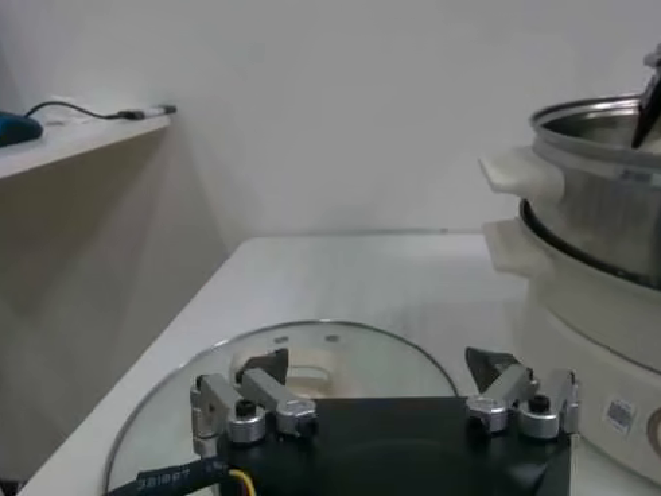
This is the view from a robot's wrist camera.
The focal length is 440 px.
The distance from the camera to the spot at pixel column 218, row 228 is 30.0 inches.
Looking at the spot at pixel column 339, row 283 and the steamer near column 648, row 202, what sits nearer the lens is the steamer near column 648, row 202.
The z-distance from the camera to the spot at pixel column 455, row 100 is 24.3 inches.
